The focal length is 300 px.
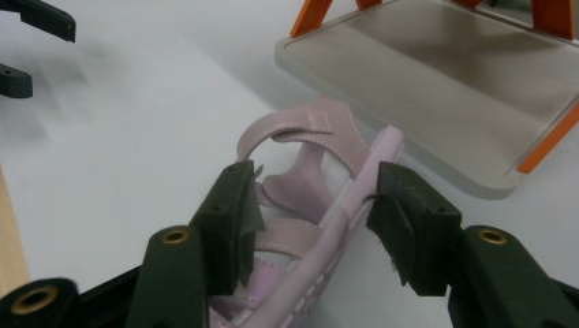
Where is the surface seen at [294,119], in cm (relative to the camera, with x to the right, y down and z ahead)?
(0.2, -2.0, 13.5)

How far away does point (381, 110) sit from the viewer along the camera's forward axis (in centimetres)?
24.1

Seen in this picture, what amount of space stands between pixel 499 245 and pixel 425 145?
167mm

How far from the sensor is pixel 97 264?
168 mm

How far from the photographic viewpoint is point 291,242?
9.0cm

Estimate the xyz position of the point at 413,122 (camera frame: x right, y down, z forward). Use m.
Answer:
(0.097, -0.033, 0.233)

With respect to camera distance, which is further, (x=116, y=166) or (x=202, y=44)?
(x=202, y=44)

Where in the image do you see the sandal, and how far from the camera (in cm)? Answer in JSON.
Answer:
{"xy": [321, 137], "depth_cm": 13.1}

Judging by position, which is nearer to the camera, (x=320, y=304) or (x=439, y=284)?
(x=439, y=284)

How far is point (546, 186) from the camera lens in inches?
8.02

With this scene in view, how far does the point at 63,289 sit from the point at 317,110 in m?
0.113

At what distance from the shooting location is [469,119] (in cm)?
23.5

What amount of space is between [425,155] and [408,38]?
0.164m

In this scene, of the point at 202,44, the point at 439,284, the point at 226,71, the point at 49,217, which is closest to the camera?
the point at 439,284

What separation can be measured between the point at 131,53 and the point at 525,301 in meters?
0.355

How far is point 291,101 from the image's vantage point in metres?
0.259

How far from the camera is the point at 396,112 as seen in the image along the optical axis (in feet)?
0.787

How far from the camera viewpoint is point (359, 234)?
0.182 metres
